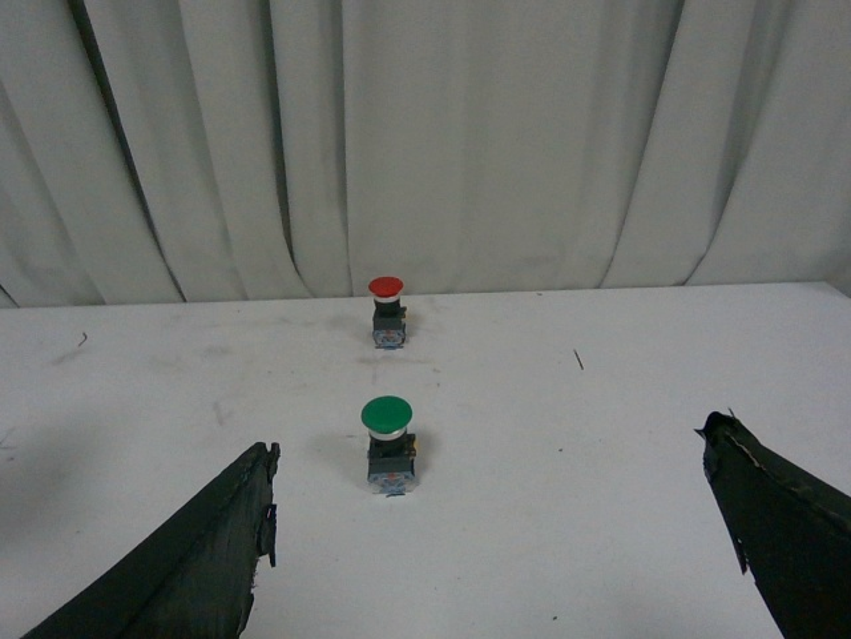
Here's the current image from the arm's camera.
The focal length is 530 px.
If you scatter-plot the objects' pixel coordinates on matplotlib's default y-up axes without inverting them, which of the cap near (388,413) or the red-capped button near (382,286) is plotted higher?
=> The cap.
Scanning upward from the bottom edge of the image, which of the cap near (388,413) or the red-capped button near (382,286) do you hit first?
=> The cap.
